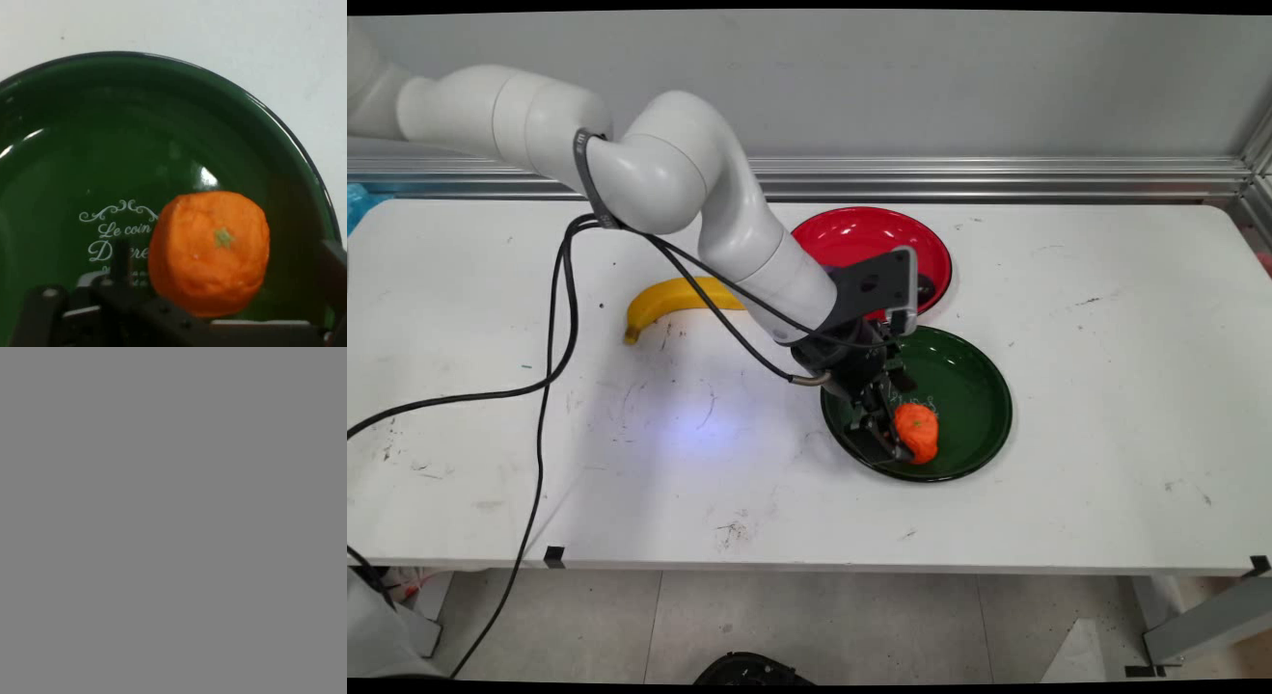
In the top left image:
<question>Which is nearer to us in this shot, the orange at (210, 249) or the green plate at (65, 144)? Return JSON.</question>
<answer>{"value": "orange"}</answer>
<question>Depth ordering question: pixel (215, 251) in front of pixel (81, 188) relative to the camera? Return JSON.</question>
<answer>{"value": true}</answer>
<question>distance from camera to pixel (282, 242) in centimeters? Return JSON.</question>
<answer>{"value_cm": 24.2}</answer>
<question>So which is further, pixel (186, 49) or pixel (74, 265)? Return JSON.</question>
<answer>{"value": "pixel (186, 49)"}</answer>
